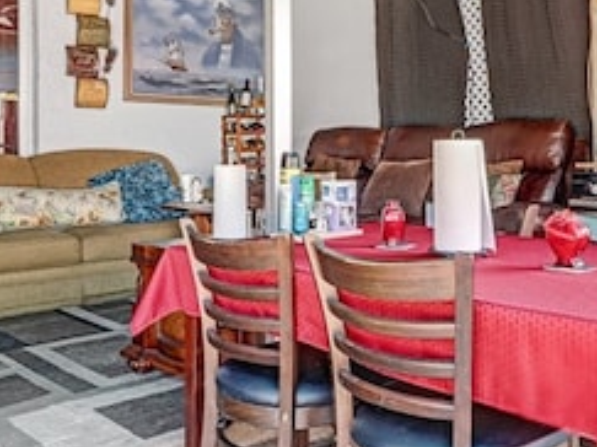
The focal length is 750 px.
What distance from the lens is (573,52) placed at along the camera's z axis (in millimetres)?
4287

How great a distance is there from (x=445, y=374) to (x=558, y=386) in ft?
0.71

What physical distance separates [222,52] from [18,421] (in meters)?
4.48

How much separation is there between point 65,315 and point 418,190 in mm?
2221

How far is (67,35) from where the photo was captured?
5.84 m

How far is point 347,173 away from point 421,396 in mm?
3913

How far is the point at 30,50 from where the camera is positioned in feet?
18.7

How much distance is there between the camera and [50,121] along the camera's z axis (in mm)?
5831

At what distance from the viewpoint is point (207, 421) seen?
220 cm

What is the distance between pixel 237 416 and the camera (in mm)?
2100

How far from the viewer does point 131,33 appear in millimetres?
6123

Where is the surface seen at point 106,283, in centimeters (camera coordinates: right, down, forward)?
(-120, 36, 482)

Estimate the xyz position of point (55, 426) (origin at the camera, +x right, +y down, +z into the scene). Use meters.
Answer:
(-0.84, 0.70, 2.73)

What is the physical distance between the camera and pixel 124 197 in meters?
5.30

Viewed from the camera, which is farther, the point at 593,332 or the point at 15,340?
the point at 15,340

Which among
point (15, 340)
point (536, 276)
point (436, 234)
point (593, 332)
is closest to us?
point (593, 332)

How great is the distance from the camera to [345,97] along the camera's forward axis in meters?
6.13

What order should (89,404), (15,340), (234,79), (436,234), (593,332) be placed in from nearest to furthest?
(593,332) → (436,234) → (89,404) → (15,340) → (234,79)

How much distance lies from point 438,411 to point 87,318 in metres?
3.19

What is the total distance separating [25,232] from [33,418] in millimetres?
2167

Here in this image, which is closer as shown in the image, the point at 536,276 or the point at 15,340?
the point at 536,276

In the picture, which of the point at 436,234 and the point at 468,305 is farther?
the point at 436,234

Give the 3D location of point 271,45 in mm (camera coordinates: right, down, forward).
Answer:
(-102, -697, 2878)
